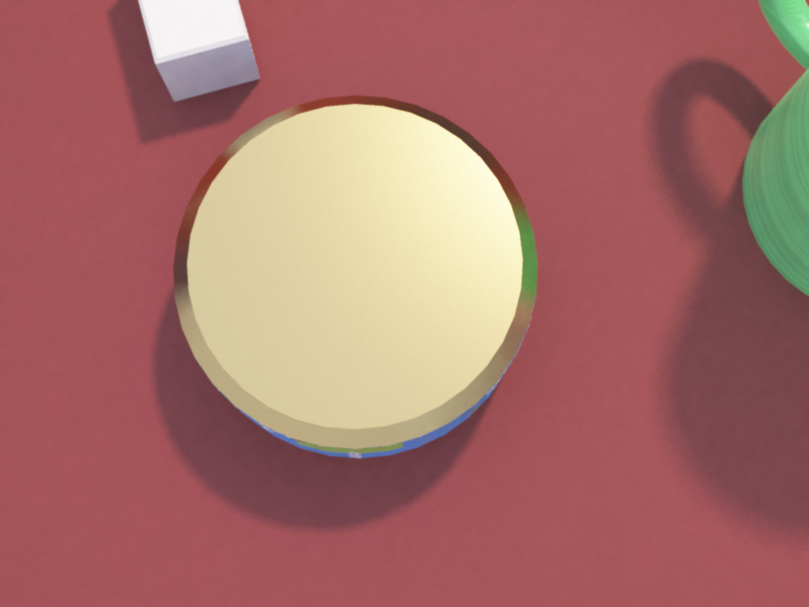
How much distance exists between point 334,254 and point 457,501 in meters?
0.071

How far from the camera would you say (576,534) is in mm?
269

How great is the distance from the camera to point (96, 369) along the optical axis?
10.90 inches

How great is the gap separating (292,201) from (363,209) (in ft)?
0.054

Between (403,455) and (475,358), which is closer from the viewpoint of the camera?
(475,358)

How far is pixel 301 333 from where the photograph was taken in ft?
0.799

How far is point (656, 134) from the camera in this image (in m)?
0.292

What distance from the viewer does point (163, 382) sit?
0.906 ft

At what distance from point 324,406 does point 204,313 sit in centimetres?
3.5

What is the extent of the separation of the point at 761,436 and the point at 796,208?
59 millimetres

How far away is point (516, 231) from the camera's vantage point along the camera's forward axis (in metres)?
0.249

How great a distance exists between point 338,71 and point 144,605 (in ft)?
0.487

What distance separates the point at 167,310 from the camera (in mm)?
280

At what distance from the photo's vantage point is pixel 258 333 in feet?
0.799

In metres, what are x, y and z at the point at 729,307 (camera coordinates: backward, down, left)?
(-0.281, 0.001, -0.085)

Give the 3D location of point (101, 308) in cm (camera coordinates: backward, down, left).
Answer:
(-28.0, 0.1, 7.9)

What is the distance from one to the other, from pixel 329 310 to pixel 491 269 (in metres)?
0.038

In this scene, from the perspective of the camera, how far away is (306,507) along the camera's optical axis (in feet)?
0.884

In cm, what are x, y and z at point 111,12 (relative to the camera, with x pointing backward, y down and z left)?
(-29.8, -8.1, 8.1)

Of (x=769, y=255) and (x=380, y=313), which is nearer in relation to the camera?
(x=380, y=313)
